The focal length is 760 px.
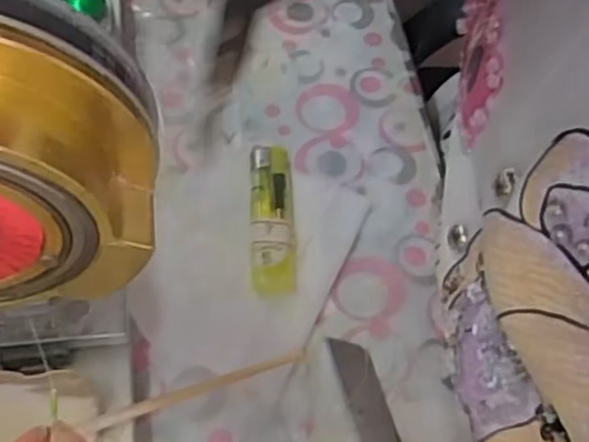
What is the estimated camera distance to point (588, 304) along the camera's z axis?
0.816 feet

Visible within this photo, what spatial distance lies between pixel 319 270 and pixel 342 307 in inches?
0.82

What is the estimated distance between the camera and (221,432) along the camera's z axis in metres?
0.32

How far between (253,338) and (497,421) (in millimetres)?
109

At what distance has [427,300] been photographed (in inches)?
14.18

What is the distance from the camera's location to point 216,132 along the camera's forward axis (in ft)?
1.31

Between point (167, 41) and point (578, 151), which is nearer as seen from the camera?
point (578, 151)

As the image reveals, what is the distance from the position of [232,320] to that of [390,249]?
3.42 inches

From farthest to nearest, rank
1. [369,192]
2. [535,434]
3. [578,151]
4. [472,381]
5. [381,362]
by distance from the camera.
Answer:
[369,192] > [381,362] > [472,381] > [535,434] > [578,151]

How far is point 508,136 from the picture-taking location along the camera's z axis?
266 millimetres

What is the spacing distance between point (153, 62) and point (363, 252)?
0.520ft

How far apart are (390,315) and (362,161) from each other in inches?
3.42

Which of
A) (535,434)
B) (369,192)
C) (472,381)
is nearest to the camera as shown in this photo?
(535,434)

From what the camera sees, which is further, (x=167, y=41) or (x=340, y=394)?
(x=167, y=41)

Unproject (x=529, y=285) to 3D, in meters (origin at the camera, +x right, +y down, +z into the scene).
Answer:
(0.080, 0.022, 0.261)

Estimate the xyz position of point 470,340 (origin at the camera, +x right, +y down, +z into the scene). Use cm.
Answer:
(7.3, 4.9, 31.7)

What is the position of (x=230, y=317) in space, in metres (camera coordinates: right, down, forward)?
(-0.029, 0.043, 0.342)

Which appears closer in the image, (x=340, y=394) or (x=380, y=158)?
(x=340, y=394)

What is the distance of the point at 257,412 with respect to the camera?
1.078ft

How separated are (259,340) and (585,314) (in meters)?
0.14

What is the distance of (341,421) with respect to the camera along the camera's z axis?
0.33 metres

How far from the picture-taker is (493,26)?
274 millimetres

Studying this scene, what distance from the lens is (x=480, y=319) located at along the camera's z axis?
12.51 inches
